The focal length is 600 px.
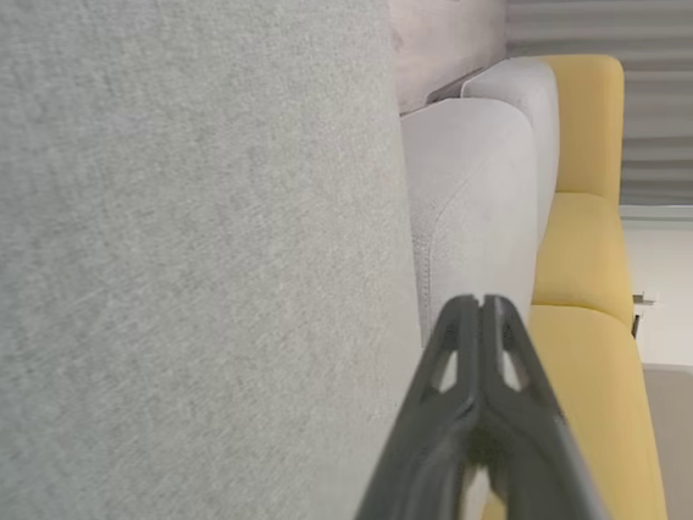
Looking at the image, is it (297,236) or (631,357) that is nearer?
(297,236)

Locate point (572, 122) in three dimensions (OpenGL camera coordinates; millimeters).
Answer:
(1038, 643, -2619)

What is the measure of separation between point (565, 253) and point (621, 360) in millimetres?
651

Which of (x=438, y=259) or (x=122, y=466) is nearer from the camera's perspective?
(x=122, y=466)

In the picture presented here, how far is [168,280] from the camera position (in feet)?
0.599

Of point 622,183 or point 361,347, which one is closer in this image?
point 361,347

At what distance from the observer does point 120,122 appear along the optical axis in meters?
0.166

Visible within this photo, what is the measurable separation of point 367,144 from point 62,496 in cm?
22.7

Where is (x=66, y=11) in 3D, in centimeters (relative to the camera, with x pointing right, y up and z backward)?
(-6.3, 5.7, -15.1)

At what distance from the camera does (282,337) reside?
0.240m

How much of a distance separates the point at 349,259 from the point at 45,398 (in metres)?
0.170

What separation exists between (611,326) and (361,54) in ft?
4.776

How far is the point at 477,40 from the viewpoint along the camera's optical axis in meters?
2.543

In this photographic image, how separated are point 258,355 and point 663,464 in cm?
155.8

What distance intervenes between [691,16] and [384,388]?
3.512 m

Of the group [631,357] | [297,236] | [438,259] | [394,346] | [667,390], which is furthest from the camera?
[667,390]

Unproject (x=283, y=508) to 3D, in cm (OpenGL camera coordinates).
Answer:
(-2.4, -9.7, -24.2)

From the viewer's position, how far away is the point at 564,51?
129.20 inches

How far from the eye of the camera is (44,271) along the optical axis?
14.8 cm

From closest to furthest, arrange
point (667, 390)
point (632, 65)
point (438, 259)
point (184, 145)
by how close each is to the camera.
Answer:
point (184, 145)
point (438, 259)
point (667, 390)
point (632, 65)

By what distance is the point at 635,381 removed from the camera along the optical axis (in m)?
1.356

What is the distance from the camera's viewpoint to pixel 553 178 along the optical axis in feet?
6.994

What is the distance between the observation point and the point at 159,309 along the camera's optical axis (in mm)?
179
